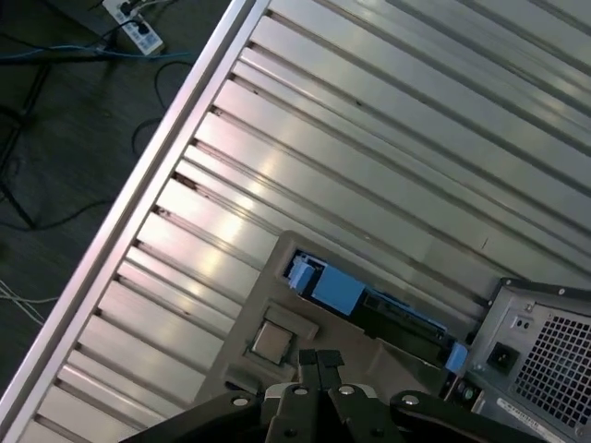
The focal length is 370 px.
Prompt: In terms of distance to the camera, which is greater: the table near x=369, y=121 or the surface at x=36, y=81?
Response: The surface at x=36, y=81 is deeper.

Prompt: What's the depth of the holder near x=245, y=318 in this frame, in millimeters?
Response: I'd estimate 365 mm.

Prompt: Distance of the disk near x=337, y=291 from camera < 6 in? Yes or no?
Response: no

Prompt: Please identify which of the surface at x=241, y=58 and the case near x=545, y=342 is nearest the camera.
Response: The case near x=545, y=342, by the look of it.

